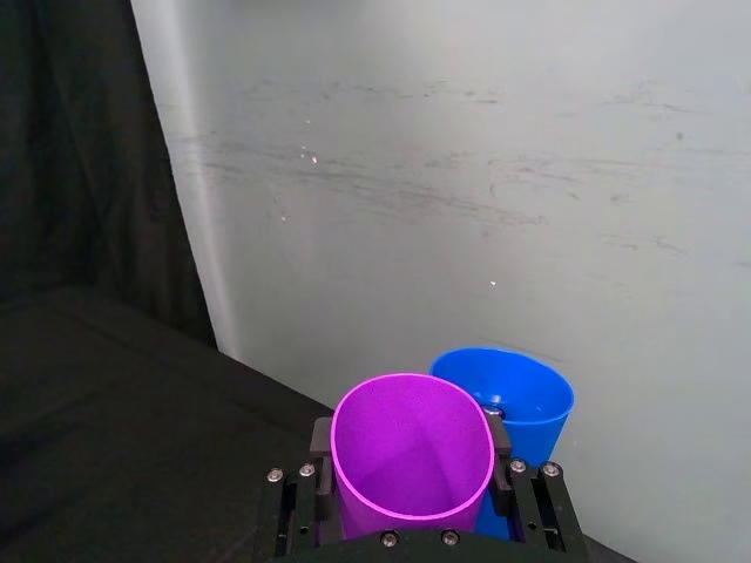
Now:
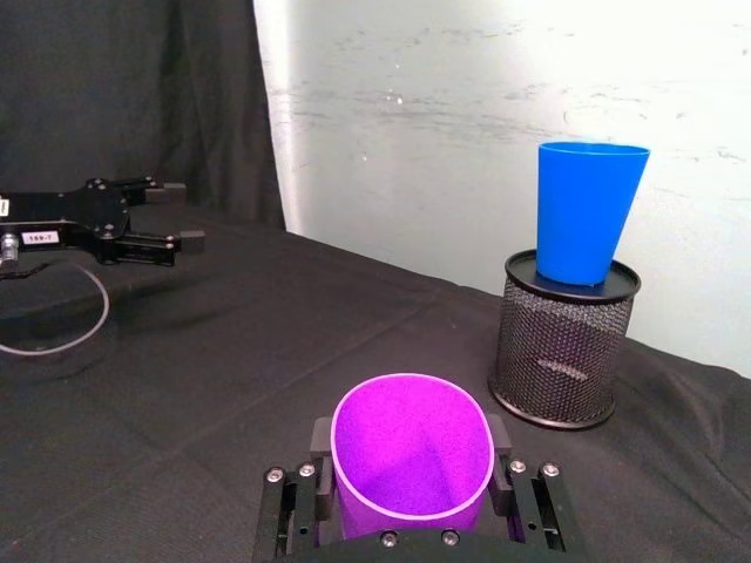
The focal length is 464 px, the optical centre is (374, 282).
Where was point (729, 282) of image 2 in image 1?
[674, 379]
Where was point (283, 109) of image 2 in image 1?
[192, 159]
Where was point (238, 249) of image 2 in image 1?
[113, 369]
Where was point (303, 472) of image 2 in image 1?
on the gripper
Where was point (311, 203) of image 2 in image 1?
[232, 261]
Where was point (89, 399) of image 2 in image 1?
out of view
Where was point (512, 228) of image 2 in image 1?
[443, 304]
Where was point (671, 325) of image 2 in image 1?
[616, 418]
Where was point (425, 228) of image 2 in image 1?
[352, 296]
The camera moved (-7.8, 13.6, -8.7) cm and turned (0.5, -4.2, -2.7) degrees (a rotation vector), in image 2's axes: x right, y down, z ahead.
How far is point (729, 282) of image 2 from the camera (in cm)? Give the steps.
In image 1: (674, 379)
Lens distortion: small
Without the rotation = (674, 379) rotated by (-0.5, 4.2, 2.7) degrees = (720, 404)
Disparity in y = 404 − 282 = 122 px
Pixels from centre = 404 − 282 = 122 px
Depth = (focal length × move down − pixels from centre × move ahead) / disparity = (464 × 13.6 − 122 × (-8.7)) / 122 = (6310.4 − (-1061.4)) / 122 = 7371.8 / 122 = 60.4 cm
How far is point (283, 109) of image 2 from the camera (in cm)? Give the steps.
In image 1: (192, 159)
Lens distortion: small
Without the rotation = (192, 159) rotated by (-0.5, 4.2, 2.7) degrees = (236, 159)
Disparity in y = 159 − 109 = 50 px
Pixels from centre = 159 − 282 = -123 px
Depth = (focal length × move down − pixels from centre × move ahead) / disparity = (464 × 13.6 − (-123) × (-8.7)) / 50 = (6310.4 − 1070.1) / 50 = 5240.3 / 50 = 104.8 cm
